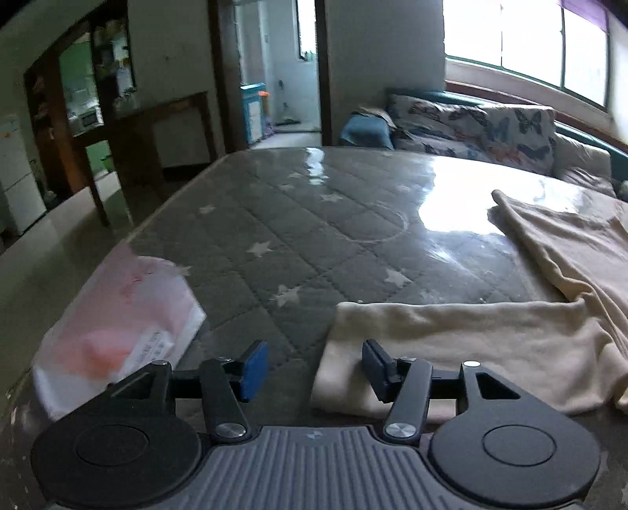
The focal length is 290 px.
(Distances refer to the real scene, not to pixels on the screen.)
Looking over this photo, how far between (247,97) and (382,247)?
296.7 centimetres

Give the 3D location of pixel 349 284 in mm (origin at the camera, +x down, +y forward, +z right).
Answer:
(6, 234, 27)

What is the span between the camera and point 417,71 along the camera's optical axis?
148.0 cm

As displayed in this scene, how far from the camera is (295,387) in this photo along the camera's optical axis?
16.7 cm

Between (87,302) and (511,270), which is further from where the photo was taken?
(511,270)

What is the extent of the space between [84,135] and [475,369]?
2372 millimetres

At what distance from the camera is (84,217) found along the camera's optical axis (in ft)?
6.862

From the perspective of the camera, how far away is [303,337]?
196 mm

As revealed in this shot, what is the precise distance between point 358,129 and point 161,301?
1229 mm

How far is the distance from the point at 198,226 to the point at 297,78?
162.71 inches

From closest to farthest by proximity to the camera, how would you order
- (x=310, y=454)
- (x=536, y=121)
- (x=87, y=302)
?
1. (x=310, y=454)
2. (x=87, y=302)
3. (x=536, y=121)

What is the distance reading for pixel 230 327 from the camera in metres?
0.205

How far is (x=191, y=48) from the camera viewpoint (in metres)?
1.571

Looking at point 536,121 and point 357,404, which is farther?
point 536,121

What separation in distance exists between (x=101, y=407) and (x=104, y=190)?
142.16 inches

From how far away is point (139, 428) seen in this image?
5.6 centimetres

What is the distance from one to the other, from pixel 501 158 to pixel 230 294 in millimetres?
1813

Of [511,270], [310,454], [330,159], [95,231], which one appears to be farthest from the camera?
[95,231]

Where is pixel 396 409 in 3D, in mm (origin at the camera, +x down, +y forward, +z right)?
(36, 72, 22)

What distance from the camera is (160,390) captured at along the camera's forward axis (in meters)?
0.074

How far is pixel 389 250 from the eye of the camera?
0.875 feet

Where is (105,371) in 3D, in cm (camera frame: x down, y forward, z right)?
(5.0, 11.9, -11.0)

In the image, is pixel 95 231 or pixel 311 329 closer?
pixel 311 329
